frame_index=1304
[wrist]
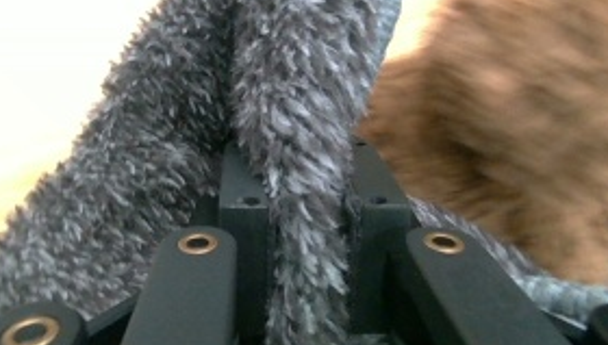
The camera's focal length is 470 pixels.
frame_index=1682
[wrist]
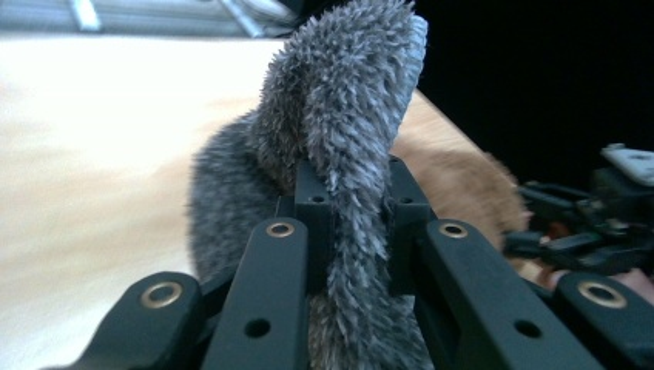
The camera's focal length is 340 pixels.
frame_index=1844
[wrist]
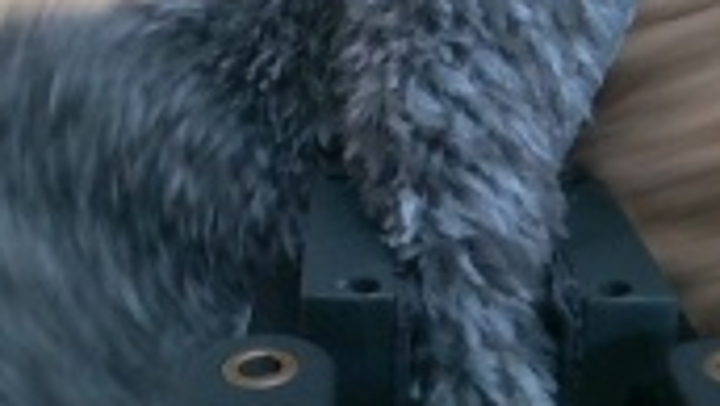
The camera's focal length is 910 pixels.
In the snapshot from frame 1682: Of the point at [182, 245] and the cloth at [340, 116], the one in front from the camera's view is the cloth at [340, 116].
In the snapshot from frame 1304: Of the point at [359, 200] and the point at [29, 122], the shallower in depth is the point at [359, 200].
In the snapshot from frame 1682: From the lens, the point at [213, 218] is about 13.2 cm away.
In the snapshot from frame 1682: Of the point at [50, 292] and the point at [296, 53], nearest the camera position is the point at [296, 53].
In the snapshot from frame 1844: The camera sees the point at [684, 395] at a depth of 7.1 cm.
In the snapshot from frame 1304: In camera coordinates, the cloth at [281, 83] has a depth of 9.7 cm.
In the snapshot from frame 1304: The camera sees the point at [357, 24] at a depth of 10.3 cm.
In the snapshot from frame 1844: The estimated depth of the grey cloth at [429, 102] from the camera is 9.5 cm.
